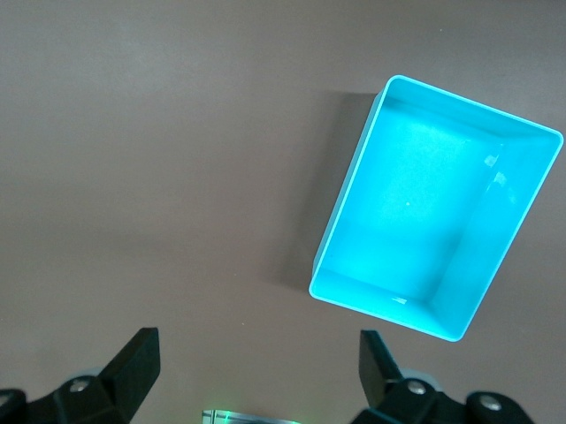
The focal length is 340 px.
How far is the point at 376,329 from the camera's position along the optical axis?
0.62 meters

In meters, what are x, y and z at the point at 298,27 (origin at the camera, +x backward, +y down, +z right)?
(-0.509, -0.278, 0.020)

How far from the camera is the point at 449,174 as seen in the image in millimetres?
549

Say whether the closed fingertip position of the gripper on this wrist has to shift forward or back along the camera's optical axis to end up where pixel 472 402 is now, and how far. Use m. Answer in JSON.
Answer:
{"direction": "back", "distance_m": 0.068}

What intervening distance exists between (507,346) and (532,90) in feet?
1.45

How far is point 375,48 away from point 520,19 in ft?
0.69

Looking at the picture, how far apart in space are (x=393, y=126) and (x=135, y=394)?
51.1 centimetres

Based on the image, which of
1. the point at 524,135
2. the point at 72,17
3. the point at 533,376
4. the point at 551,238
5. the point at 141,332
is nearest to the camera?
the point at 141,332

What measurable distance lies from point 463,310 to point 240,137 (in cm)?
42.8

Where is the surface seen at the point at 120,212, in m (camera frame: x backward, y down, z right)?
(-0.585, -0.002, -0.282)

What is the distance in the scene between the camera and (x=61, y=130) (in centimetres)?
55.6

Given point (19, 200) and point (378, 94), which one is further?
point (19, 200)

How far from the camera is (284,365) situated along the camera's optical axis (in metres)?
0.64

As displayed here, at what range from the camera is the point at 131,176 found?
1.869 feet

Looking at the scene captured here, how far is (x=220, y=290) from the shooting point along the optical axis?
61.2 centimetres

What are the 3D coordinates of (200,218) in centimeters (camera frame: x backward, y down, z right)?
(-58.3, 0.9, -14.4)

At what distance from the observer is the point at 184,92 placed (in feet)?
1.76

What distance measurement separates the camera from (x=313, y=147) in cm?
54.9

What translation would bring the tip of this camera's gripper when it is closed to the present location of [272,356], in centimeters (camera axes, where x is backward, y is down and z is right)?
(-47.6, 20.9, -1.2)

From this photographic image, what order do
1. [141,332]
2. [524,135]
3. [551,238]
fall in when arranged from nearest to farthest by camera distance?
[141,332]
[524,135]
[551,238]

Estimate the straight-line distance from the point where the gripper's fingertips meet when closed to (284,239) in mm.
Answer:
422

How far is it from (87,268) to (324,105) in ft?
1.64

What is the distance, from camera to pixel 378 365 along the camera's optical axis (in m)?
0.12

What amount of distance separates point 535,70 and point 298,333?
0.57 metres

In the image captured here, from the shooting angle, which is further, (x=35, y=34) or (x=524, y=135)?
(x=35, y=34)

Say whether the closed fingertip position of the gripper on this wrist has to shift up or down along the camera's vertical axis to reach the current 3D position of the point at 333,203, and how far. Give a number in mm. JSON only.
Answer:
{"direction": "up", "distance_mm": 76}
